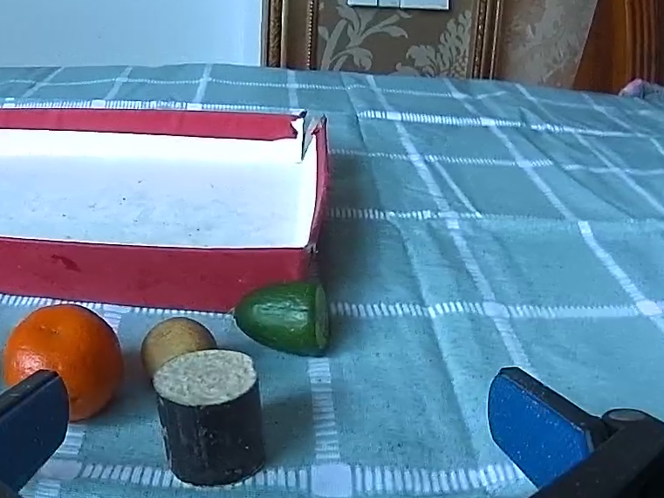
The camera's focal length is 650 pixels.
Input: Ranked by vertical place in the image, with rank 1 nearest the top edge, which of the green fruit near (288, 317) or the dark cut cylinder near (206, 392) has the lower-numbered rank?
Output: The green fruit.
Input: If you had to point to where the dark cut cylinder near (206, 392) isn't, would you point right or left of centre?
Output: Right.
